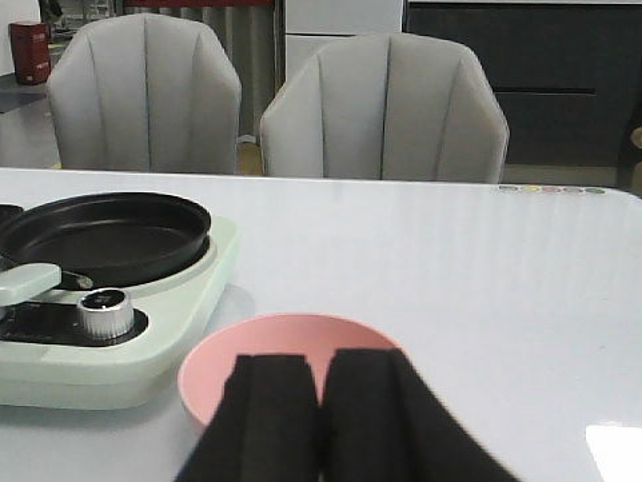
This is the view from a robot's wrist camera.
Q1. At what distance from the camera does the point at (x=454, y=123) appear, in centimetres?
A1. 127.7 centimetres.

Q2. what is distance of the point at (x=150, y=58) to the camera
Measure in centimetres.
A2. 176.1 centimetres.

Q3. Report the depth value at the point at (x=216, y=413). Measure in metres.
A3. 0.096 metres.

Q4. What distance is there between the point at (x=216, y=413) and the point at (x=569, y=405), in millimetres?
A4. 407 millimetres.

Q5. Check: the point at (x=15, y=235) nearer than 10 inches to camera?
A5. No.

